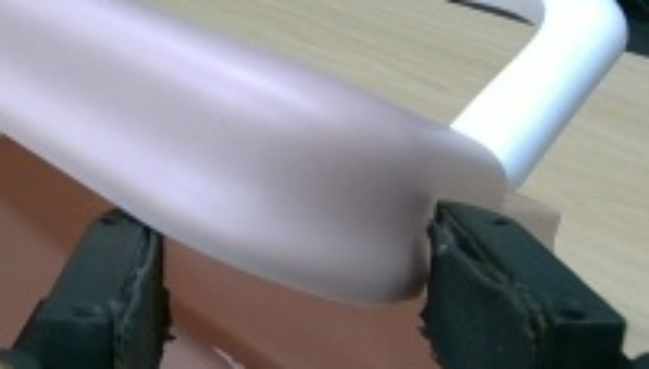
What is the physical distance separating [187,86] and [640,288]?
35.0cm

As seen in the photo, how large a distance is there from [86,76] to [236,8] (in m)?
0.537

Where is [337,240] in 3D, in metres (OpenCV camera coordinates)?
(0.001, 0.007, 0.089)

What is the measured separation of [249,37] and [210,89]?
0.503m

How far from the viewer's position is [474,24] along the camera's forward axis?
58.7cm

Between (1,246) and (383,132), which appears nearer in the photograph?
(383,132)

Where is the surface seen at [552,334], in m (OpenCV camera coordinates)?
(0.022, 0.015, 0.072)

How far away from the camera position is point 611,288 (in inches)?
15.12

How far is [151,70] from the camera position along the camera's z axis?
93 millimetres

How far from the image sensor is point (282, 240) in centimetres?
8.8

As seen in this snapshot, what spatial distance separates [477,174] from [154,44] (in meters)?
0.048

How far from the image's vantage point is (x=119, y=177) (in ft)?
0.306

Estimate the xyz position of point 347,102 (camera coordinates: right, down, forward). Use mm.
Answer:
(2, -10, 89)

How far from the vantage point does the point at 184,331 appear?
35.4 cm

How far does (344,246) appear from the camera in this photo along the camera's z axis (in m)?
0.090

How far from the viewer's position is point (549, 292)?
3.05 inches

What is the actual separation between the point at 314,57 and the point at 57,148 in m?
0.450

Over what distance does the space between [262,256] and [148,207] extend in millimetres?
17

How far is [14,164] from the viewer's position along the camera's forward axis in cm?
28.8
